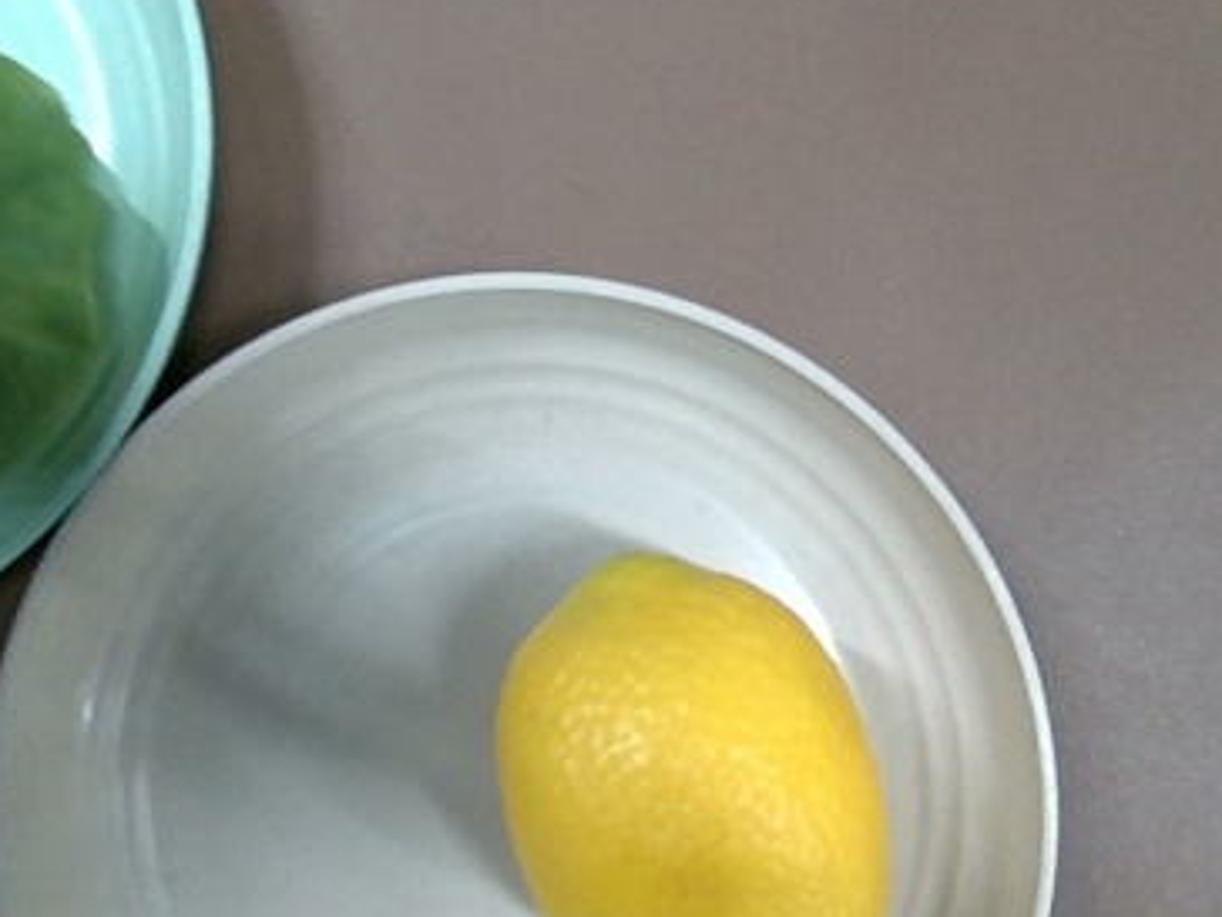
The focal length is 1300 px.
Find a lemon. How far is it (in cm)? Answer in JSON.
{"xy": [693, 804], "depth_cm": 19.6}
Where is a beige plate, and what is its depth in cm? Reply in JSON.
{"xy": [297, 777], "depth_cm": 25.9}
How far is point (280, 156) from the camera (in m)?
0.26
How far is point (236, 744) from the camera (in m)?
0.26
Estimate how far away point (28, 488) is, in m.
0.24
